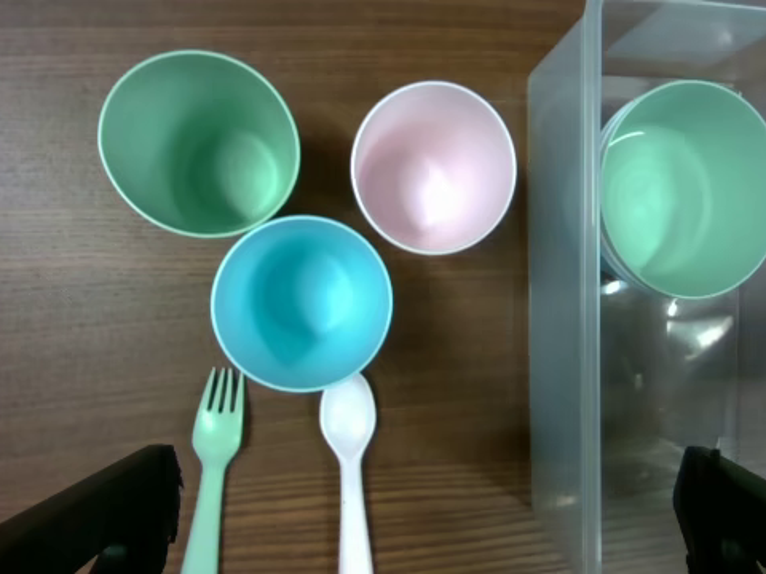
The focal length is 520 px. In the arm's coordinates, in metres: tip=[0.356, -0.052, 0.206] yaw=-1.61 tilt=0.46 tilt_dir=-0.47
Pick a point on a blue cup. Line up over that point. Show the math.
Blue cup: pixel (304, 294)
Spot straight below the gripper: (364, 351)
Error right in the image ≈ -0.029 m
Error up in the image ≈ 0.022 m
Image right, in the arm's axes = (cos(yaw), sin(yaw)) = (cos(-1.61), sin(-1.61)) = (-0.039, -0.999)
Image up, in the arm's axes = (-sin(yaw), cos(yaw)) = (0.999, -0.039)
Move = error right · image right + error up · image up = -0.029 · (-0.039, -0.999) + 0.022 · (0.999, -0.039) = (0.023, 0.028) m
Goal = tip + move = (0.356, -0.052) + (0.023, 0.028) = (0.379, -0.024) m
Length of the move = √(0.023² + 0.028²) = 0.036 m
Lined up already (within 0.02 m)? 0.036 ≥ 0.02, so no
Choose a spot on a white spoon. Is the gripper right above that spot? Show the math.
White spoon: pixel (345, 405)
Spot straight below the gripper: (364, 351)
Error right in the image ≈ -0.004 m
Error up in the image ≈ -0.044 m
Image right, in the arm's axes = (cos(yaw), sin(yaw)) = (cos(-1.61), sin(-1.61)) = (-0.039, -0.999)
Image up, in the arm's axes = (-sin(yaw), cos(yaw)) = (0.999, -0.039)
Move = error right · image right + error up · image up = -0.004 · (-0.039, -0.999) + (-0.044) · (0.999, -0.039) = (-0.044, 0.006) m
Goal = tip + move = (0.356, -0.052) + (-0.044, 0.006) = (0.312, -0.046) m
Length of the move = √((-0.044)² + 0.006²) = 0.044 m
Lined up (within 0.02 m)? 0.044 ≥ 0.02, so no
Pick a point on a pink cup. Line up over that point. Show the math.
Pink cup: pixel (434, 165)
Spot straight below the gripper: (364, 351)
Error right in the image ≈ 0.047 m
Error up in the image ≈ 0.099 m
Image right, in the arm's axes = (cos(yaw), sin(yaw)) = (cos(-1.61), sin(-1.61)) = (-0.039, -0.999)
Image up, in the arm's axes = (-sin(yaw), cos(yaw)) = (0.999, -0.039)
Move = error right · image right + error up · image up = 0.047 · (-0.039, -0.999) + 0.099 · (0.999, -0.039) = (0.097, -0.051) m
Goal = tip + move = (0.356, -0.052) + (0.097, -0.051) = (0.453, -0.103) m
Length of the move = √(0.097² + (-0.051)²) = 0.110 m
Lined up already (within 0.02 m)? 0.110 ≥ 0.02, so no
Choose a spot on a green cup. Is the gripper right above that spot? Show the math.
Green cup: pixel (690, 161)
Spot straight below the gripper: (364, 351)
Error right in the image ≈ 0.211 m
Error up in the image ≈ 0.107 m
Image right, in the arm's axes = (cos(yaw), sin(yaw)) = (cos(-1.61), sin(-1.61)) = (-0.039, -0.999)
Image up, in the arm's axes = (-sin(yaw), cos(yaw)) = (0.999, -0.039)
Move = error right · image right + error up · image up = 0.211 · (-0.039, -0.999) + 0.107 · (0.999, -0.039) = (0.099, -0.215) m
Goal = tip + move = (0.356, -0.052) + (0.099, -0.215) = (0.455, -0.267) m
Length of the move = √(0.099² + (-0.215)²) = 0.237 m
Lined up (within 0.02 m)? 0.237 ≥ 0.02, so no
